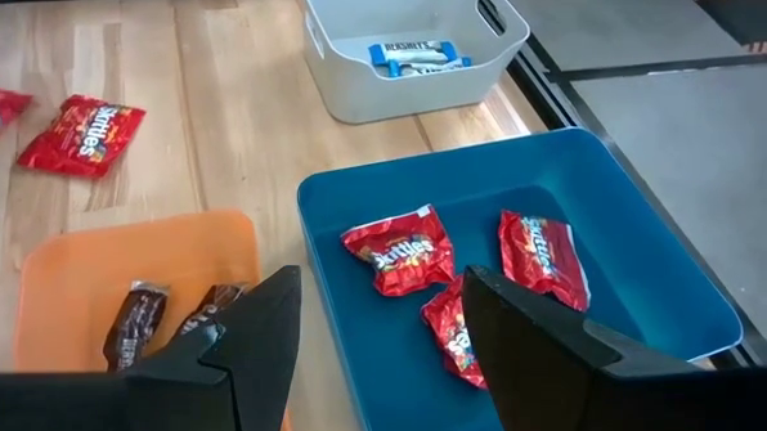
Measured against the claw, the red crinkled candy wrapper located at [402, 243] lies right.
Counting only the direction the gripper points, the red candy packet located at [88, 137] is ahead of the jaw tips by twenty-five centimetres.
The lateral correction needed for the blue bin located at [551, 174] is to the right.
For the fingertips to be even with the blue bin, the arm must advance twenty-seven centimetres.
